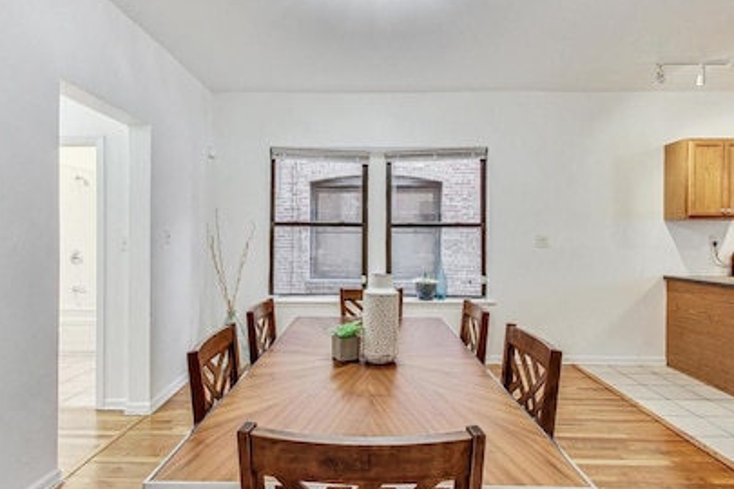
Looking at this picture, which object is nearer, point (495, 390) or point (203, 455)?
point (203, 455)

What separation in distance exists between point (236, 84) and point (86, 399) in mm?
2842

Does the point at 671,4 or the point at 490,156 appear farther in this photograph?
the point at 490,156

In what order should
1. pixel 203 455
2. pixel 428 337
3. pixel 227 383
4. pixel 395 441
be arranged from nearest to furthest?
pixel 395 441
pixel 203 455
pixel 227 383
pixel 428 337

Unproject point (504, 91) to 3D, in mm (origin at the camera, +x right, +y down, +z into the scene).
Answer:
(1270, -1414, 5056)

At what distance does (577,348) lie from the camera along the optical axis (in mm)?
5085

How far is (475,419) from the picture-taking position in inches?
56.7

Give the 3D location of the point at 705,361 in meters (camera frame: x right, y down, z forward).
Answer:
(2.76, 0.96, 4.47)

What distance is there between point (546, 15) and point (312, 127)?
2.40 m

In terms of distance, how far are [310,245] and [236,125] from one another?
4.32 feet

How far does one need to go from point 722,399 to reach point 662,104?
8.63ft

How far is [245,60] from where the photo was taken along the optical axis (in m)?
4.11

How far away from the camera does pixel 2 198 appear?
7.26ft

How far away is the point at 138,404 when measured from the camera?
145 inches

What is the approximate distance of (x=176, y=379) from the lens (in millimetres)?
4206

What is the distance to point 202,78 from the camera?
15.2 ft

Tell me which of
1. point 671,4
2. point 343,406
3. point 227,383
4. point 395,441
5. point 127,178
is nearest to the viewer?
point 395,441

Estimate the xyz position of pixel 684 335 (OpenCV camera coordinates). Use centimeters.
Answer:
(277, 80, 480)

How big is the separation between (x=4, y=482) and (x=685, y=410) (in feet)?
13.3

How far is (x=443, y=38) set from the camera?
11.9ft

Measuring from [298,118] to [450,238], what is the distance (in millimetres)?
1825

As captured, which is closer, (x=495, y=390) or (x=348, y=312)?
(x=495, y=390)

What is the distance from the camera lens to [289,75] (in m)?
4.50
